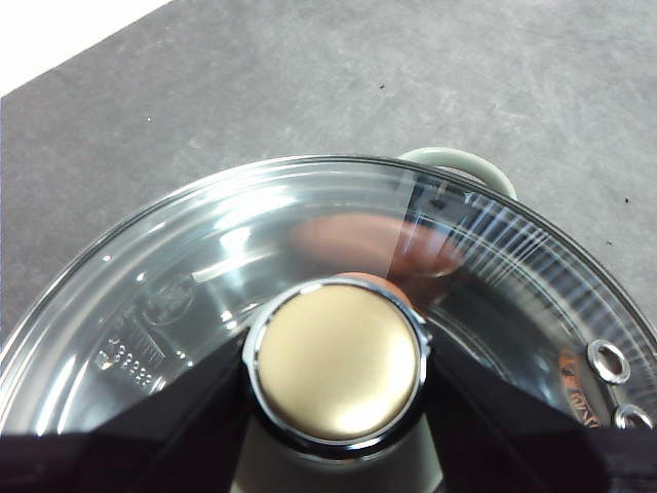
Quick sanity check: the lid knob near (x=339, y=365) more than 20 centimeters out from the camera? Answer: No
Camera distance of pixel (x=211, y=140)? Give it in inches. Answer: Around 16.7 inches
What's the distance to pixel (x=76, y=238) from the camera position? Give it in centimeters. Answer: Around 36.3 centimeters
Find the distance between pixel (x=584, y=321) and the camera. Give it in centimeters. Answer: Around 18.0 centimeters
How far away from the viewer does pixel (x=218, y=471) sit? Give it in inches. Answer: Around 4.2 inches
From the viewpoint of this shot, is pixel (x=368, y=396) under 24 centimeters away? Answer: Yes
